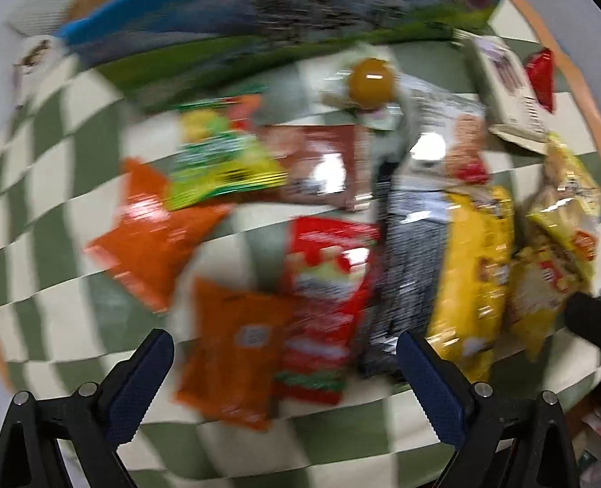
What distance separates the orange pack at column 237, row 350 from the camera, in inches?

7.6 in, roughly.

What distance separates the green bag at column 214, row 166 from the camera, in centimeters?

I'd estimate 18.6 cm.

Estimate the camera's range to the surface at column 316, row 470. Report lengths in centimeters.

About 18.7 cm from the camera.

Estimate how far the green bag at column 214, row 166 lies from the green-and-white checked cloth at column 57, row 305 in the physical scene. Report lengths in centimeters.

About 20.9 cm.

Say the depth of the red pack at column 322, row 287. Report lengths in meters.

It's 0.192 m away.

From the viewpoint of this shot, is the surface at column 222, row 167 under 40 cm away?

yes

